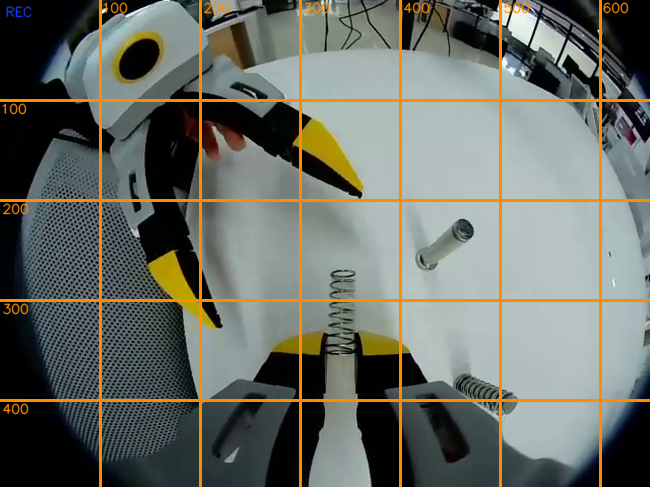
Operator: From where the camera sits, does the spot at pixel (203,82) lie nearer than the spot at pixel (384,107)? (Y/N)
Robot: Y.
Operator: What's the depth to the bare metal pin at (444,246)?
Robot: That's 108 mm.
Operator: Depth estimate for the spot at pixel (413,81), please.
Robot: About 237 mm from the camera.
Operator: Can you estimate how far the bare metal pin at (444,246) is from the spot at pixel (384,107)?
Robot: Just about 189 mm.
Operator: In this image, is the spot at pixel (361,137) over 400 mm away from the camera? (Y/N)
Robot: N.
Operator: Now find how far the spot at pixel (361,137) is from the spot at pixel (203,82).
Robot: I get 151 mm.
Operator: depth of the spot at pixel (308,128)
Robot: 105 mm.
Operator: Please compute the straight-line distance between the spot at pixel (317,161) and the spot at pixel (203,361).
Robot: That's roughly 168 mm.
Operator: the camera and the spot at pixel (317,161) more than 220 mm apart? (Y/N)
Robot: N.
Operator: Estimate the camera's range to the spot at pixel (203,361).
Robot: Estimated at 127 mm.
